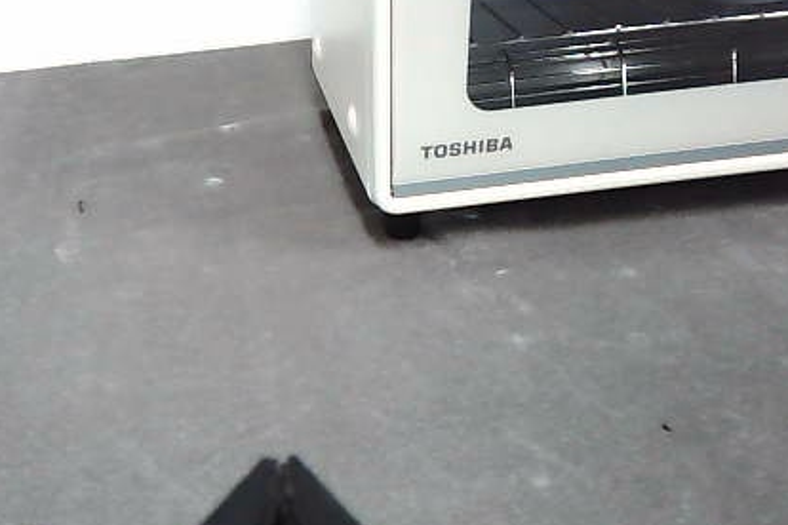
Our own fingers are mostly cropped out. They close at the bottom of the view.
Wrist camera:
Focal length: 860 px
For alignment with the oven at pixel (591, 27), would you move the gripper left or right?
right
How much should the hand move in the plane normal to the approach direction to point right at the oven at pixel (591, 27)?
130 mm right, 55 mm up
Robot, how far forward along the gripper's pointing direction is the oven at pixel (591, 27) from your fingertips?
278 mm
